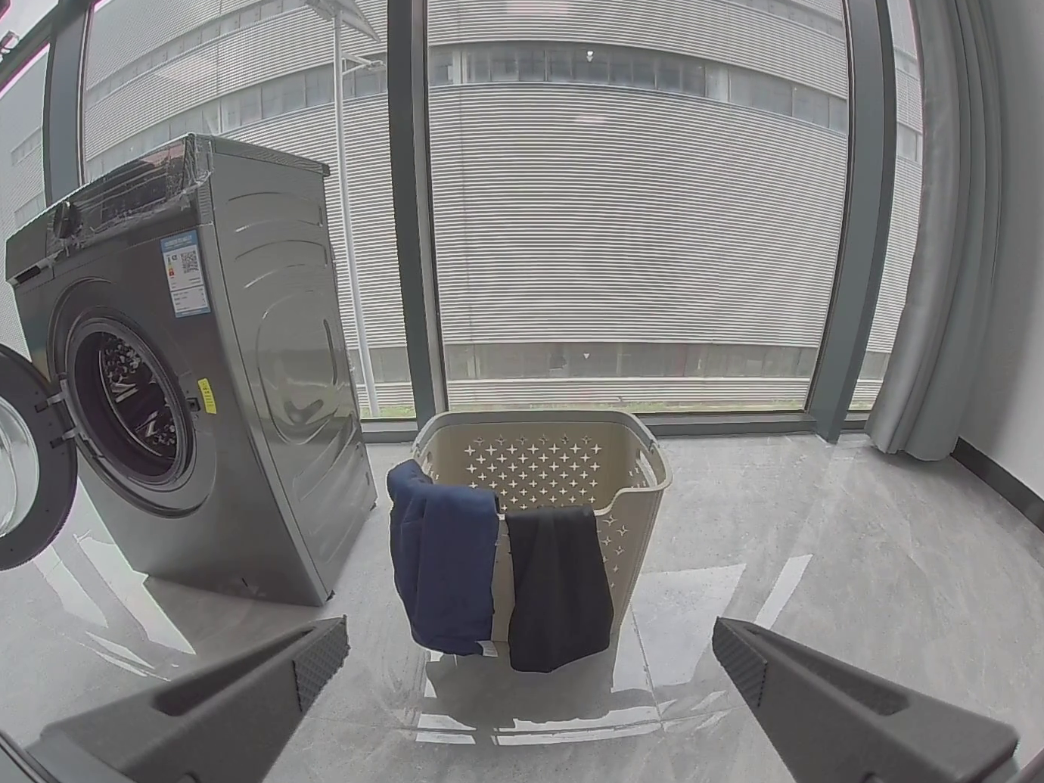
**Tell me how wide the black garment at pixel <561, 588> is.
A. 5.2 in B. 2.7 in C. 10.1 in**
A.

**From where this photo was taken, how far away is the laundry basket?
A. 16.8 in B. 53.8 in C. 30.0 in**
C.

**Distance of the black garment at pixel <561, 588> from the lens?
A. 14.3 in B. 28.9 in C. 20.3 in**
C.

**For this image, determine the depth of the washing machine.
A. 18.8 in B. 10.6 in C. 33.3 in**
A.

